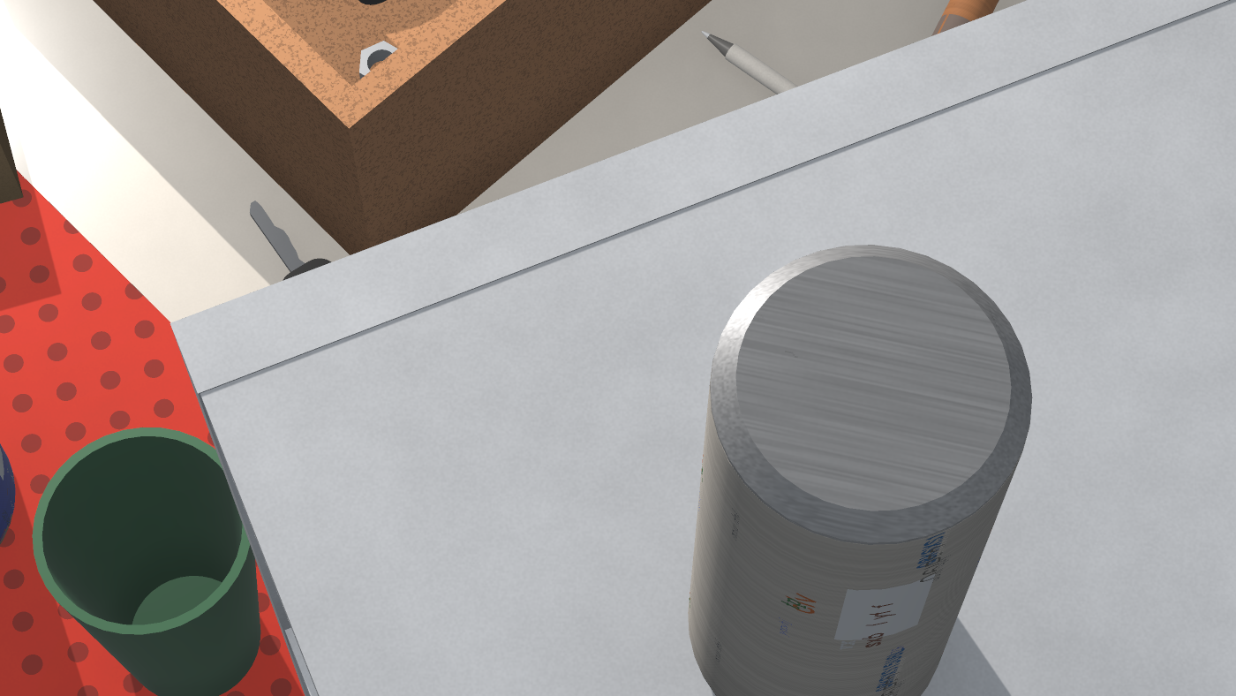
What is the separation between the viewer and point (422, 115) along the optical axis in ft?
3.029

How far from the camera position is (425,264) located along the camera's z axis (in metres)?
0.604

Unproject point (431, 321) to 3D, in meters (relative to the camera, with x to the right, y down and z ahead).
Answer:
(-0.041, -0.006, 0.599)

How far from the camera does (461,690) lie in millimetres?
567

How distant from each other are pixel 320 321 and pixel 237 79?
0.374 m

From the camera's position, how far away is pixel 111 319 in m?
0.993

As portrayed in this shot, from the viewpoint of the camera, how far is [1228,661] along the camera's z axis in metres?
0.570

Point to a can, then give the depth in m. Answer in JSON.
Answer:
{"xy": [850, 473], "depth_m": 0.443}

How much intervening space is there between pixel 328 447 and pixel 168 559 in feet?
1.193

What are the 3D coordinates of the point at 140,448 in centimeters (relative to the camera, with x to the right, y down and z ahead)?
(-15.0, 3.1, 86.2)

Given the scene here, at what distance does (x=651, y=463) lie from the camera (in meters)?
0.586

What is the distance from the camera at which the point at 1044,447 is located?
0.588 m

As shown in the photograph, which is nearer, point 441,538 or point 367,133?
point 441,538

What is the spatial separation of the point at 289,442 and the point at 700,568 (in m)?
0.113

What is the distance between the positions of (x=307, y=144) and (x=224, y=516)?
13.7 centimetres

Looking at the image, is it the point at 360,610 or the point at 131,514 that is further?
the point at 131,514

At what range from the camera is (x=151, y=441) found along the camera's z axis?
2.816 feet

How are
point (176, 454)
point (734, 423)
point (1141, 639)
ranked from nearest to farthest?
point (734, 423), point (1141, 639), point (176, 454)
